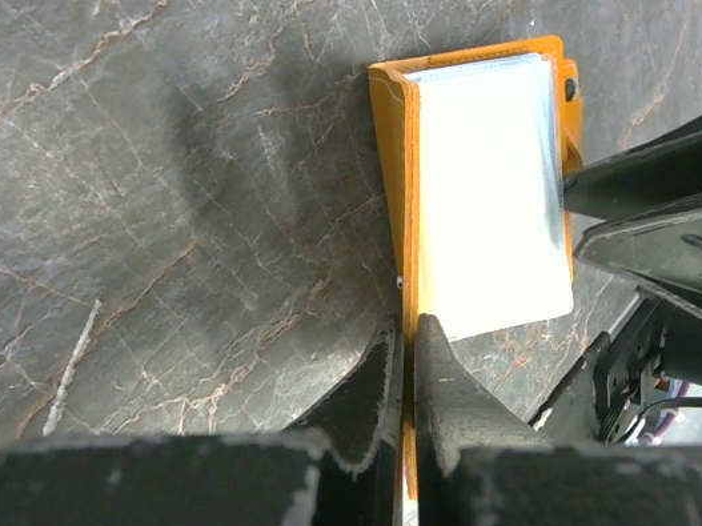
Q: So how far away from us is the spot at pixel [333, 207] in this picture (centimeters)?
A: 18.3 centimeters
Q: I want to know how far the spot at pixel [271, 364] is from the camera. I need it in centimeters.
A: 17.6 centimeters
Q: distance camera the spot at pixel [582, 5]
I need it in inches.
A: 10.6 inches
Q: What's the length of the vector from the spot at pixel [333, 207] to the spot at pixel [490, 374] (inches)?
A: 5.1 inches
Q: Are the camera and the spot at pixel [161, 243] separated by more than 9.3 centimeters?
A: yes
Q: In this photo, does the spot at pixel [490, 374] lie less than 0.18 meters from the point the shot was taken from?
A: no
